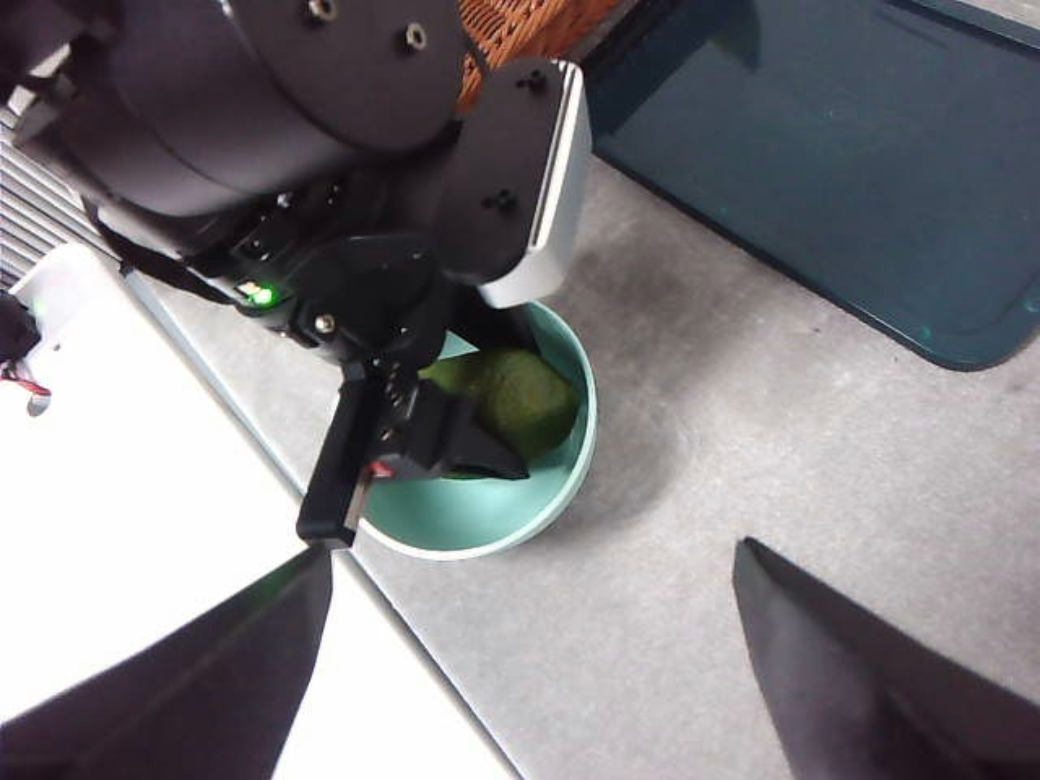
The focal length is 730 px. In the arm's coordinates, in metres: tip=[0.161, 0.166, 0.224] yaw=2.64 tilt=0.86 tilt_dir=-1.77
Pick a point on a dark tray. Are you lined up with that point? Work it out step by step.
Dark tray: pixel (813, 155)
Spot straight below the gripper: (695, 665)
Error right in the picture ≈ 0.078 m
Error up in the picture ≈ 0.231 m
Picture right, in the arm's axes = (cos(yaw), sin(yaw)) = (cos(2.64), sin(2.64)) = (-0.877, 0.481)
Picture up, in the arm's axes = (-sin(yaw), cos(yaw)) = (-0.481, -0.877)
Move = error right × picture right + error up × picture up = 0.078 × (-0.877, 0.481) + 0.231 × (-0.481, -0.877) = (-0.180, -0.165) m
Target = tip + move = (0.161, 0.166) + (-0.180, -0.165) = (-0.019, 0.001) m
Distance to move = √((-0.180)² + (-0.165)²) = 0.244 m
Lined up (within 0.02 m)? 0.244 ≥ 0.02, so no
